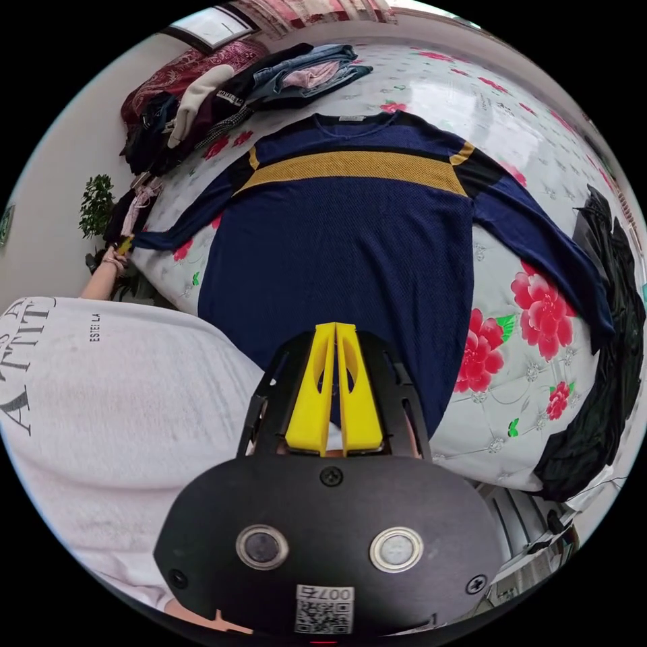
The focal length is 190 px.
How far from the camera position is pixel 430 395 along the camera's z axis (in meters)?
0.25

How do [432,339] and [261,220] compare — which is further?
[261,220]

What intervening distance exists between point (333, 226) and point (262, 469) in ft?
1.09

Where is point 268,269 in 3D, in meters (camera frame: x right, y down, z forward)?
(-0.103, -0.112, 0.329)

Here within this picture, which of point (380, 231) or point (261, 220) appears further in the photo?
point (261, 220)

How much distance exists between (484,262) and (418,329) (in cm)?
16.5

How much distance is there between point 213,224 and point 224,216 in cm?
5.8

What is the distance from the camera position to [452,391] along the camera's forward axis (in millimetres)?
243

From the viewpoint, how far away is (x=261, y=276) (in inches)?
13.11

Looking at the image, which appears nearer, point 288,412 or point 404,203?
point 288,412

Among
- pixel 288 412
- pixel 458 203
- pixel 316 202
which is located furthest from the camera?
pixel 316 202

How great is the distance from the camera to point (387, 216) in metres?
0.27

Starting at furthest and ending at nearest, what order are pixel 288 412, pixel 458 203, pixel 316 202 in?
pixel 316 202, pixel 458 203, pixel 288 412

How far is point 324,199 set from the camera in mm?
296

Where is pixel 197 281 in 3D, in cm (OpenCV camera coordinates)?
(-31.7, -12.4, 40.2)

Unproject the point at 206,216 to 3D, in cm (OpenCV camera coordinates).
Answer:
(-31.7, -30.9, 39.5)

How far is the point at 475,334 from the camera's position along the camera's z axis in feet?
0.78

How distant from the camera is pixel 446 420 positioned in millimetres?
245

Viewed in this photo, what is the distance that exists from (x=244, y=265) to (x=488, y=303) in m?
0.44

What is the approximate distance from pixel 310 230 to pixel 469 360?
34.1cm

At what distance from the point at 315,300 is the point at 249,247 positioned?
18.6cm

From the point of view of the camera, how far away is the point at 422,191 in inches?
9.70

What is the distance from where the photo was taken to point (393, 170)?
259mm
